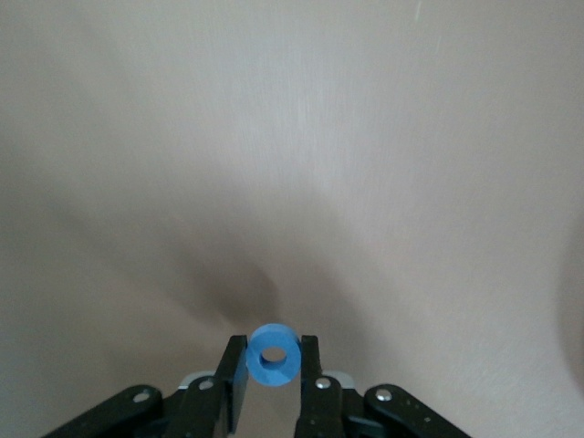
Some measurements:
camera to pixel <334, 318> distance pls 18.1 cm
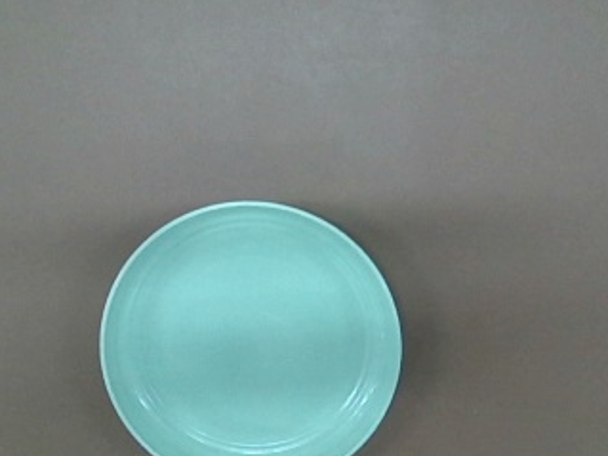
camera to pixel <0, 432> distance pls 52.0 cm
